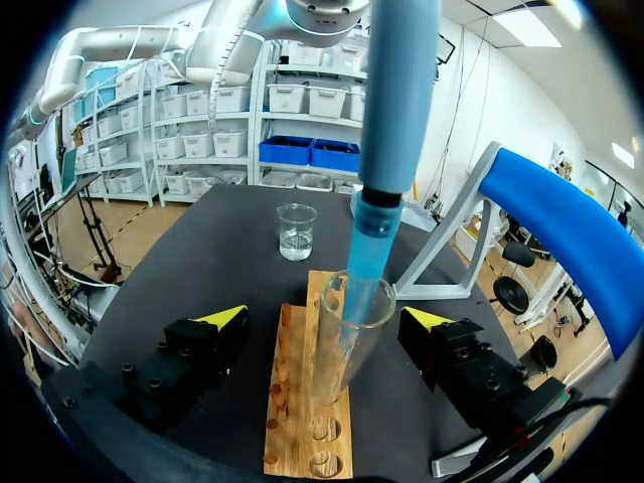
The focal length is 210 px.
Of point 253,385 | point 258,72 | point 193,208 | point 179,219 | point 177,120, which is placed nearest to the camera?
point 253,385

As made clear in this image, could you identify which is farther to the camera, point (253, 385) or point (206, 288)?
point (206, 288)

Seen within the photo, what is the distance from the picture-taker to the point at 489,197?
196 mm

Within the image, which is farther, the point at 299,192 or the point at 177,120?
the point at 177,120

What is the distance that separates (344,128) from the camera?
199.7 centimetres

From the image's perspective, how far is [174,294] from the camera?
26.1 cm

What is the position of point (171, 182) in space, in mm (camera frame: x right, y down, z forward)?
(-1673, -571, 1799)

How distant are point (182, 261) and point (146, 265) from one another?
0.083 m

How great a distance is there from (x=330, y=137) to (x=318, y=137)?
126 mm

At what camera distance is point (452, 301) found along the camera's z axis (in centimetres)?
32.4

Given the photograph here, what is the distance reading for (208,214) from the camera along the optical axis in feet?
1.509

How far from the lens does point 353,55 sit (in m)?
1.202

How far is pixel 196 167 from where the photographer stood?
1943mm

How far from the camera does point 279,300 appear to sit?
29.6cm

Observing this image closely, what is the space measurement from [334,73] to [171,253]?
164.5cm

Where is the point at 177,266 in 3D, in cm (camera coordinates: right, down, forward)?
(-26.6, 5.5, 30.9)

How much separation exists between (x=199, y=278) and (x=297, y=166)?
1.506 m
